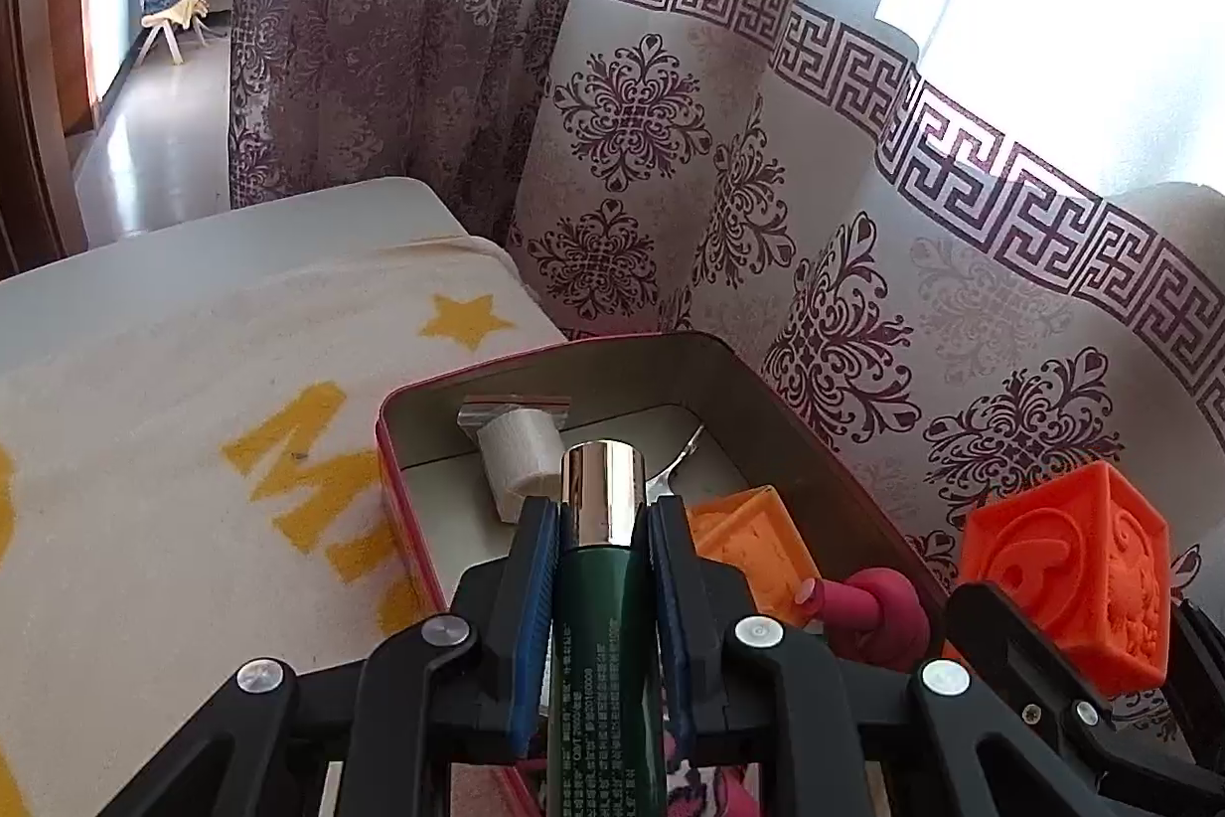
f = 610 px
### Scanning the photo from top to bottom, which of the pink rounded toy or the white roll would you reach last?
the pink rounded toy

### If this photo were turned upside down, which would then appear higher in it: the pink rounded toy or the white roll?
the pink rounded toy

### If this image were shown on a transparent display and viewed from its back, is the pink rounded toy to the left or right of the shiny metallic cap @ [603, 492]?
left

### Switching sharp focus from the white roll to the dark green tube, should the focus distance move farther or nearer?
nearer

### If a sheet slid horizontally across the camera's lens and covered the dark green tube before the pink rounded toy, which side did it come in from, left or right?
left

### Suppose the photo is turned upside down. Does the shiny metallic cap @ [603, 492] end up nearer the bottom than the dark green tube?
yes

